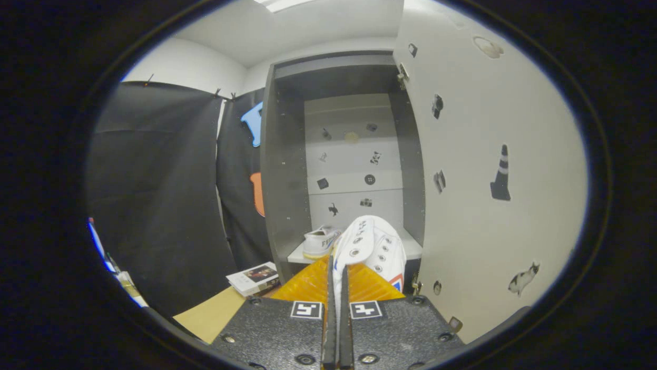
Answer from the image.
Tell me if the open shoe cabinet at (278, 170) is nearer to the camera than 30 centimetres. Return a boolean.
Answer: False
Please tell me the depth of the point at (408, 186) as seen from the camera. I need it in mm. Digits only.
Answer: 489
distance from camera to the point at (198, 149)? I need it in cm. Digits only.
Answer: 80.3
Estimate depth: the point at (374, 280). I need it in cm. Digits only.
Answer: 9.8
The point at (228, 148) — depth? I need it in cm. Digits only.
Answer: 94.4
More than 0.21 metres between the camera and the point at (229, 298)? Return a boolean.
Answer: True
